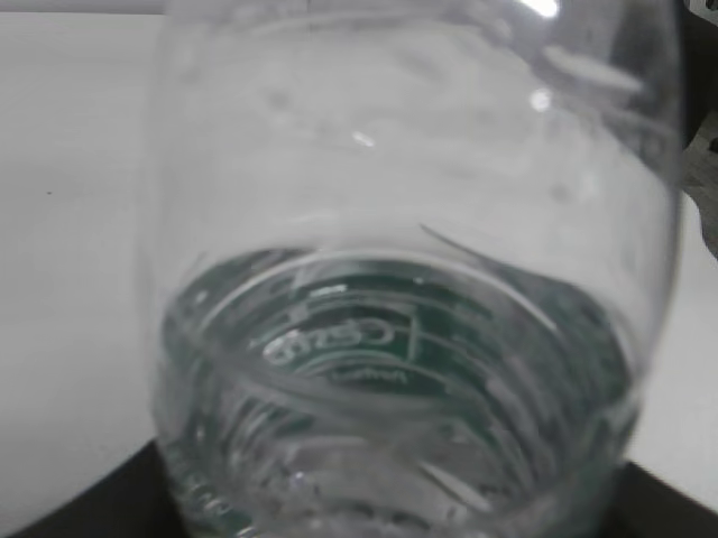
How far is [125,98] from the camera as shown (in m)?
0.32

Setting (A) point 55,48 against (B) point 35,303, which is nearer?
(B) point 35,303

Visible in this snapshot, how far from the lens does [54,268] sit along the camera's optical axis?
21.1 centimetres

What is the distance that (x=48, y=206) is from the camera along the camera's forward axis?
237 mm

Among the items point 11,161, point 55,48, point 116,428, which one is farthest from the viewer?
point 55,48

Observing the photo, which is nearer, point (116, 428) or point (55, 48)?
point (116, 428)

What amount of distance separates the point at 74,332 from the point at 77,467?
5.1cm

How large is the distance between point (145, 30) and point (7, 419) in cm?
31.6

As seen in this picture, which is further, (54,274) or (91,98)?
(91,98)

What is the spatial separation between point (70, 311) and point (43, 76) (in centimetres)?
19.5

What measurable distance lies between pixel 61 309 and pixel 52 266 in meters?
0.02

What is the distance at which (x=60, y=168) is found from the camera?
258 millimetres

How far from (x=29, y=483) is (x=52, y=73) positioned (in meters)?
0.26

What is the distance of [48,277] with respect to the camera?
207 millimetres

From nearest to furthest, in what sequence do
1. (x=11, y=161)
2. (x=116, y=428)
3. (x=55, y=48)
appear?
(x=116, y=428)
(x=11, y=161)
(x=55, y=48)

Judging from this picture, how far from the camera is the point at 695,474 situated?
0.19 meters

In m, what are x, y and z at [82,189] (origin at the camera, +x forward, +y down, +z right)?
(0.250, -0.029, -0.126)

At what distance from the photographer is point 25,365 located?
0.583 feet

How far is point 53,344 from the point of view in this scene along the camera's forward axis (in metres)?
0.19

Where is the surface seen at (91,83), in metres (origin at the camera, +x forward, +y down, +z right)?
(0.326, -0.100, -0.159)

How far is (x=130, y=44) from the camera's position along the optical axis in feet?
1.24

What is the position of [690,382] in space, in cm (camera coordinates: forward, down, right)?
(21.7, 5.1, 12.8)
